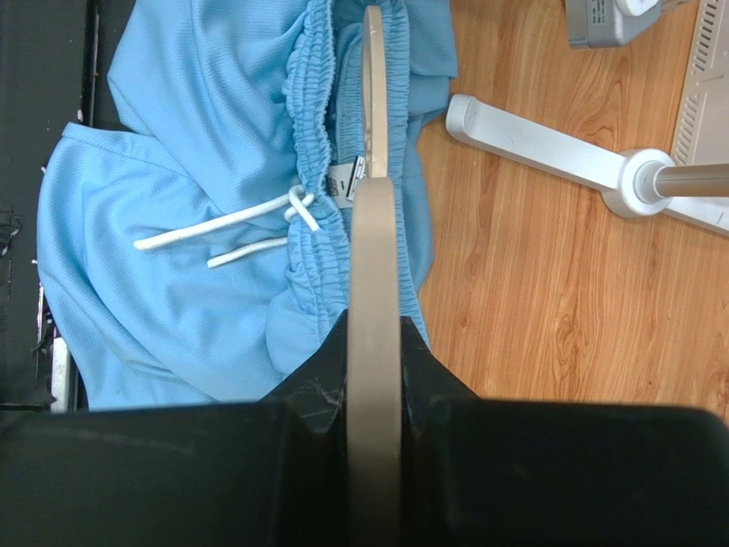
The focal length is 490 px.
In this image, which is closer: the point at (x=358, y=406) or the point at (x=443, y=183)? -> point at (x=358, y=406)
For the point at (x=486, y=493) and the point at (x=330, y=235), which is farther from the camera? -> point at (x=330, y=235)
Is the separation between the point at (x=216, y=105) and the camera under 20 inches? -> yes
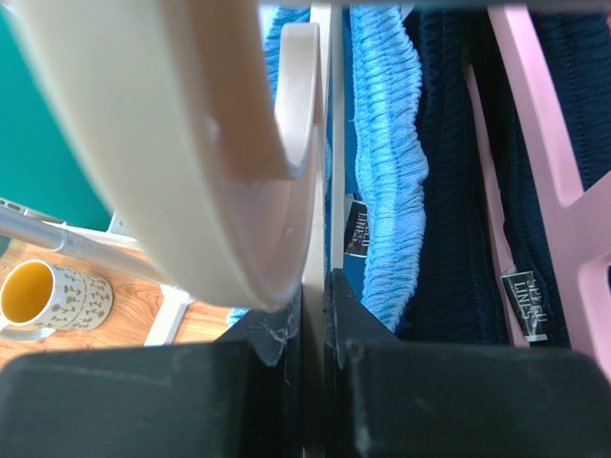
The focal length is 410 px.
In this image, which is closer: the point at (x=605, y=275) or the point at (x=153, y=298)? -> point at (x=605, y=275)
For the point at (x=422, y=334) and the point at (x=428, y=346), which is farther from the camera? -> point at (x=422, y=334)
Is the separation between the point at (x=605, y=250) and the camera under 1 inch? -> no
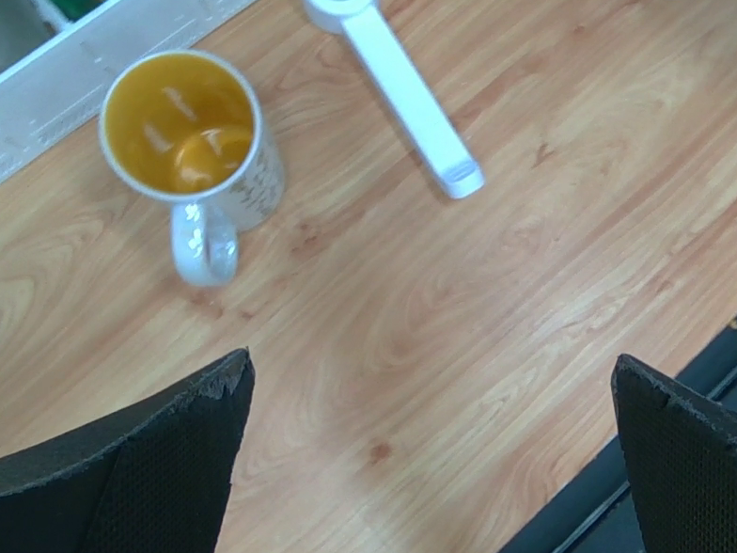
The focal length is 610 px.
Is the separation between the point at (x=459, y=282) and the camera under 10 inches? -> no
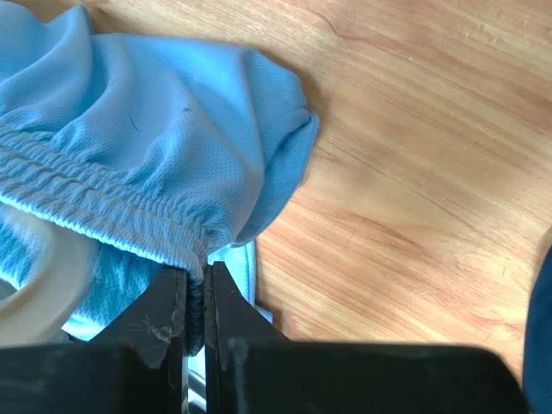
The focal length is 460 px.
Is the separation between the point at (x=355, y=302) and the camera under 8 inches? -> no
